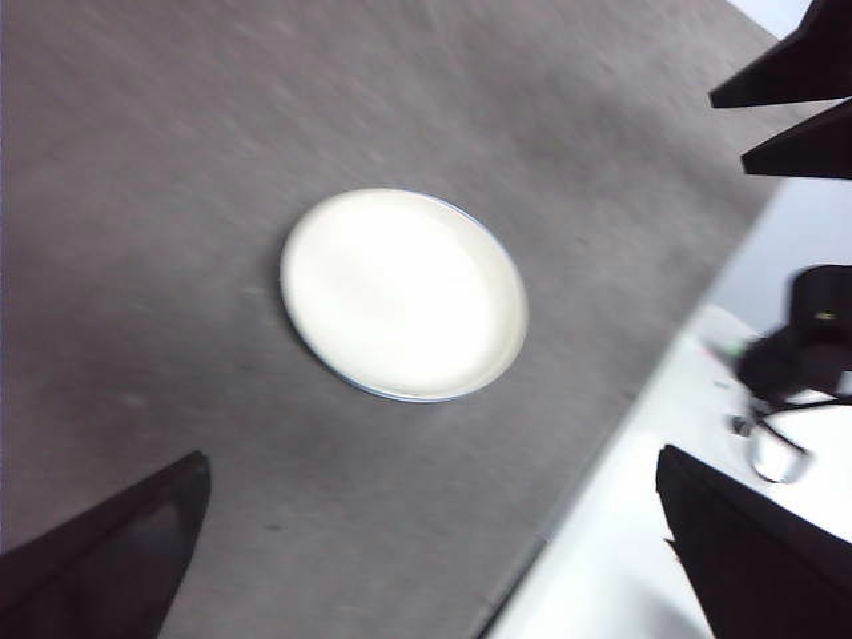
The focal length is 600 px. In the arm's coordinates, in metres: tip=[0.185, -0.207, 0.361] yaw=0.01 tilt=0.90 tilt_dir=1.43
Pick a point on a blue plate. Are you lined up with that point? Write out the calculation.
Blue plate: at (402, 393)
Where the gripper would land if lowered vertically: (347, 613)
Gap right in the image: about 0.032 m
Gap up in the image: about 0.155 m
Image right, in the arm's axes = (cos(yaw), sin(yaw)) = (cos(0.01), sin(0.01)) = (1.000, 0.010)
Image up, in the arm's axes = (-sin(yaw), cos(yaw)) = (-0.010, 1.000)
Move = gap right * image right + gap up * image up = 0.032 * (1.000, 0.010) + 0.155 * (-0.010, 1.000) = (0.030, 0.155) m
Target = tip + move = (0.185, -0.207) + (0.030, 0.155) = (0.215, -0.052) m
Distance to move = sqrt(0.030^2 + 0.155^2) = 0.158 m
Lined up (within 0.02 m)? 0.158 >= 0.02, so no
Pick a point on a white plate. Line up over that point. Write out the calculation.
White plate: at (402, 294)
Where the gripper would land if lowered vertically: (347, 613)
Gap right in the image: about 0.029 m
Gap up in the image: about 0.246 m
Image right, in the arm's axes = (cos(yaw), sin(yaw)) = (cos(0.01), sin(0.01)) = (1.000, 0.010)
Image up, in the arm's axes = (-sin(yaw), cos(yaw)) = (-0.010, 1.000)
Move = gap right * image right + gap up * image up = 0.029 * (1.000, 0.010) + 0.246 * (-0.010, 1.000) = (0.027, 0.246) m
Target = tip + move = (0.185, -0.207) + (0.027, 0.246) = (0.212, 0.039) m
Distance to move = sqrt(0.027^2 + 0.246^2) = 0.247 m
Lined up before moving (within 0.02 m)? 0.247 >= 0.02, so no
